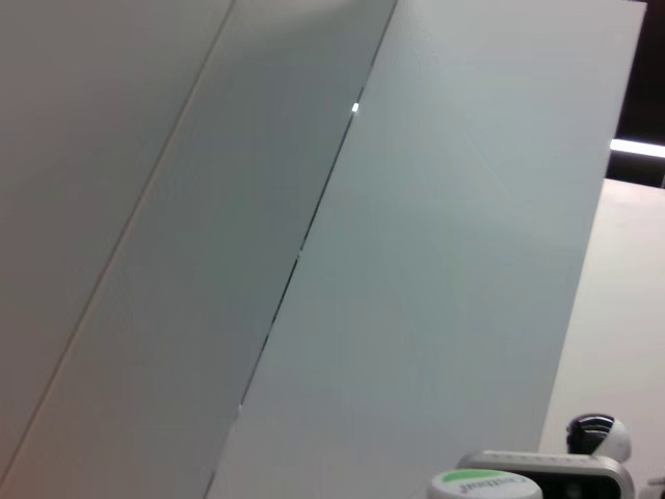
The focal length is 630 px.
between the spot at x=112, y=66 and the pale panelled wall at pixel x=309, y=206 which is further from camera The pale panelled wall at pixel x=309, y=206.
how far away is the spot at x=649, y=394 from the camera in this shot 102.3in.
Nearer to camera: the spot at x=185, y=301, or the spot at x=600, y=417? The spot at x=185, y=301.
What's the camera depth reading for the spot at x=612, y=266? 111.5in.
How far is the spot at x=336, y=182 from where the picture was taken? 39.7in.
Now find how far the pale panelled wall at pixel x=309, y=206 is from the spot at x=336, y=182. 2.9in.
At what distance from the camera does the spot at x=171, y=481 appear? 30.7in.
